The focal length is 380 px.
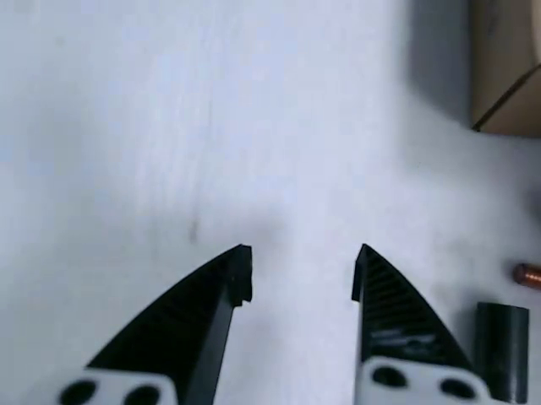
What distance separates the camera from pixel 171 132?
19.1 centimetres

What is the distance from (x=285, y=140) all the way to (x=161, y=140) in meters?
0.062

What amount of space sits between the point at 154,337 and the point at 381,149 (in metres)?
0.133

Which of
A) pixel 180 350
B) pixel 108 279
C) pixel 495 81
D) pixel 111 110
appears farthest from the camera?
pixel 111 110

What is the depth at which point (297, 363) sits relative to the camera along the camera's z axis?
0.158 metres

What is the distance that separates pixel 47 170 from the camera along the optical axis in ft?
0.628

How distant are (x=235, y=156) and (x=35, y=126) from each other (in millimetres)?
107

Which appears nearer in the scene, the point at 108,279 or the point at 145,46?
the point at 108,279

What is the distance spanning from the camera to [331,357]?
15.7cm

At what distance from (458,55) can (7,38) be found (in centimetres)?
24.6

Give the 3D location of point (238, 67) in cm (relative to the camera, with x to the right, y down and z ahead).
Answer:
(-1.6, -7.1, 19.8)

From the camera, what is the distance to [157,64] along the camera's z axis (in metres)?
0.203

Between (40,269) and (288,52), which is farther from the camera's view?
(288,52)

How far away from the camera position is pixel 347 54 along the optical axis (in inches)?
7.67

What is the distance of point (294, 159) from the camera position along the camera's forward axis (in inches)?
7.16

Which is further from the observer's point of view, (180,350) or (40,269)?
(40,269)

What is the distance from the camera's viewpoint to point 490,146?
0.573ft

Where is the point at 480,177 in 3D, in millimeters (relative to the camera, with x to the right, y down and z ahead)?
(94, -11, 172)

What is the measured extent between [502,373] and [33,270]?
7.93 inches

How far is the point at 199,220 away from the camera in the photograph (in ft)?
0.583

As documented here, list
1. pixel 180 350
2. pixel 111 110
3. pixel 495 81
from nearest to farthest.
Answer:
pixel 180 350
pixel 495 81
pixel 111 110

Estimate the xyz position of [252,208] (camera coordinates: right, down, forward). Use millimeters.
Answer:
(-8, 3, 177)

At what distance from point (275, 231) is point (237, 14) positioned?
122 millimetres
